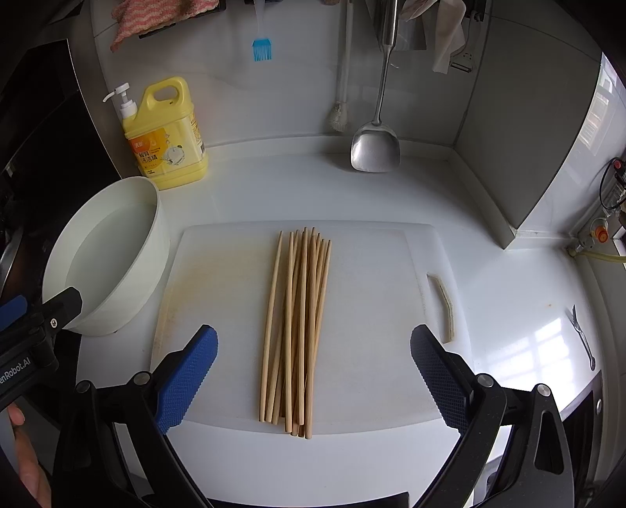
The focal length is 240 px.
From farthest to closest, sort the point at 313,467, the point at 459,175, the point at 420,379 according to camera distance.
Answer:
the point at 459,175 > the point at 420,379 > the point at 313,467

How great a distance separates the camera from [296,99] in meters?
0.373

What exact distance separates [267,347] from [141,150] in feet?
1.329

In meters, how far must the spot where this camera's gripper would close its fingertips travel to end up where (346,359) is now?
0.133

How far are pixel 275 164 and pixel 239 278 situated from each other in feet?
0.863

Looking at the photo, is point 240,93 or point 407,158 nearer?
point 240,93

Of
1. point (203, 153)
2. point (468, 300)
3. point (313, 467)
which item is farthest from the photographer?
point (203, 153)

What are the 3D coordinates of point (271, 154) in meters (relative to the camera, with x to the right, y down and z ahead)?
(-0.091, -0.234, 0.457)

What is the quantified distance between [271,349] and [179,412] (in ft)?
0.601

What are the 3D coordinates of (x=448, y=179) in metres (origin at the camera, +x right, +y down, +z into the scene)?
(0.286, -0.187, 0.435)

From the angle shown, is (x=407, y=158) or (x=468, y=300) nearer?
(x=468, y=300)

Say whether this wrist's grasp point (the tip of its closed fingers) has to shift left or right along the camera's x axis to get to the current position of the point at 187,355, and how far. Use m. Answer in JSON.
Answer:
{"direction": "left", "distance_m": 0.051}

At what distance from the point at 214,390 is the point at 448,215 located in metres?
0.443

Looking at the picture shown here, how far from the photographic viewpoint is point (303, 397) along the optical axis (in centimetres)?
21.3

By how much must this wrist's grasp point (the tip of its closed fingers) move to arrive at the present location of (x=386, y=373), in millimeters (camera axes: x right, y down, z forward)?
(76, 79, 104)

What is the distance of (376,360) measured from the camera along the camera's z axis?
241mm

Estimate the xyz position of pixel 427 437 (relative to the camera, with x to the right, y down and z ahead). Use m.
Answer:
(0.124, 0.189, 0.193)

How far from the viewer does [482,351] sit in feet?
0.816

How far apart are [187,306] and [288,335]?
0.447 feet

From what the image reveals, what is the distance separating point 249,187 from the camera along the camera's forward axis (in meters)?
0.402

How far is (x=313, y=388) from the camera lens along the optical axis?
0.226 metres

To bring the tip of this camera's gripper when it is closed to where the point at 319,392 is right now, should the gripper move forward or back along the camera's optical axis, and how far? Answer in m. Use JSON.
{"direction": "forward", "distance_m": 0.095}

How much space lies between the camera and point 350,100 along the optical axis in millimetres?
371

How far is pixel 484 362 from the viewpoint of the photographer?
0.790 feet

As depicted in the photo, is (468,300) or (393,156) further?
(393,156)

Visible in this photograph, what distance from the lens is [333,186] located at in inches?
15.88

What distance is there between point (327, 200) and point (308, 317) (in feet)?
0.679
